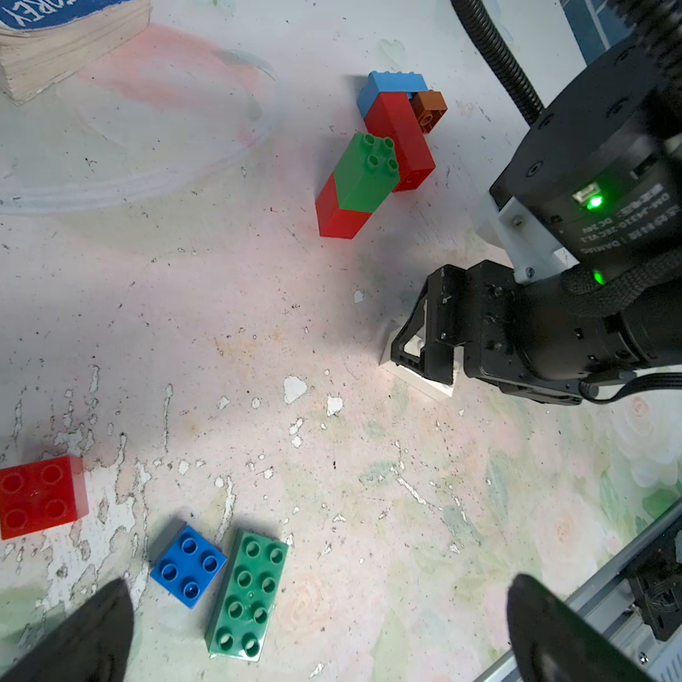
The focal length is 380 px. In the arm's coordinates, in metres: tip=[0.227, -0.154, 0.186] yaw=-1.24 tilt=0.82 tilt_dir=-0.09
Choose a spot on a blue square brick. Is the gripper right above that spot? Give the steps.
Blue square brick: at (187, 568)
Where the gripper would land: (213, 517)
Error right in the picture: about -0.015 m
Error up in the picture: about -0.023 m
Picture right, in the arm's axes = (cos(yaw), sin(yaw)) = (cos(-1.24), sin(-1.24)) = (0.325, -0.946)
Picture up, in the arm's axes = (-sin(yaw), cos(yaw)) = (0.946, 0.325)
Move = error right * picture right + error up * picture up = -0.015 * (0.325, -0.946) + (-0.023) * (0.946, 0.325) = (-0.027, 0.007) m
Goal = tip + move = (0.227, -0.154) + (-0.027, 0.007) = (0.200, -0.147) m
Length of the move = sqrt((-0.027)^2 + 0.007^2) = 0.028 m
Lined up (within 0.02 m)? 0.028 >= 0.02, so no
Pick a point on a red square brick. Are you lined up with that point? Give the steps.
Red square brick: at (41, 496)
Where the gripper would land: (213, 517)
Error right in the picture: about -0.090 m
Error up in the picture: about 0.016 m
Picture right, in the arm's axes = (cos(yaw), sin(yaw)) = (cos(-1.24), sin(-1.24)) = (0.325, -0.946)
Picture up, in the arm's axes = (-sin(yaw), cos(yaw)) = (0.946, 0.325)
Move = error right * picture right + error up * picture up = -0.090 * (0.325, -0.946) + 0.016 * (0.946, 0.325) = (-0.014, 0.090) m
Goal = tip + move = (0.227, -0.154) + (-0.014, 0.090) = (0.213, -0.064) m
Length of the move = sqrt((-0.014)^2 + 0.090^2) = 0.091 m
Lined up (within 0.02 m)? 0.091 >= 0.02, so no
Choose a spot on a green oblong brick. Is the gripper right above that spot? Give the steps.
Green oblong brick: at (248, 594)
Where the gripper would land: (213, 517)
Error right in the picture: about 0.021 m
Error up in the picture: about -0.040 m
Picture right, in the arm's axes = (cos(yaw), sin(yaw)) = (cos(-1.24), sin(-1.24)) = (0.325, -0.946)
Picture up, in the arm's axes = (-sin(yaw), cos(yaw)) = (0.946, 0.325)
Move = error right * picture right + error up * picture up = 0.021 * (0.325, -0.946) + (-0.040) * (0.946, 0.325) = (-0.031, -0.033) m
Goal = tip + move = (0.227, -0.154) + (-0.031, -0.033) = (0.196, -0.187) m
Length of the move = sqrt((-0.031)^2 + (-0.033)^2) = 0.045 m
Lined up (within 0.02 m)? 0.045 >= 0.02, so no
